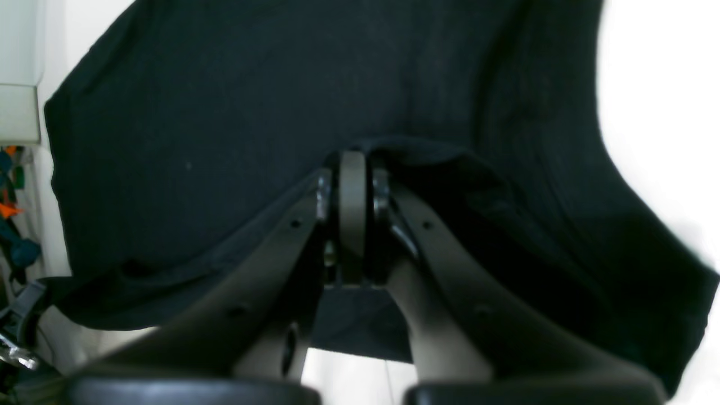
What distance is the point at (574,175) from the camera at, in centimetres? 12.8
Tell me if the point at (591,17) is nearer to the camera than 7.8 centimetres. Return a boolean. false
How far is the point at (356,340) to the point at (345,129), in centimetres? 13.0
